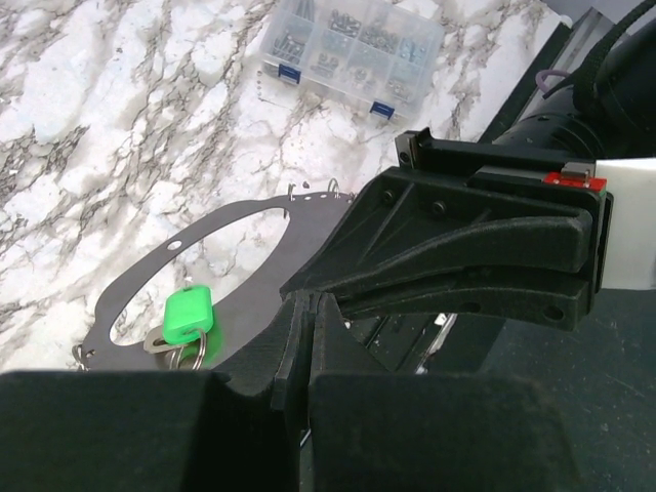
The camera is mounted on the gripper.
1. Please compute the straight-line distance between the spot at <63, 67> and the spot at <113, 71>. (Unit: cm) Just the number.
5.5
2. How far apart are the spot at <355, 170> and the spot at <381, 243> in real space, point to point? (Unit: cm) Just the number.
32.9
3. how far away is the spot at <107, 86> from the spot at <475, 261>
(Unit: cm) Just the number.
48.6
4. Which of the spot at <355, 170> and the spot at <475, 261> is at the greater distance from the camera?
spot at <355, 170>
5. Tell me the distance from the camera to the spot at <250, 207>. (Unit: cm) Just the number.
46.6
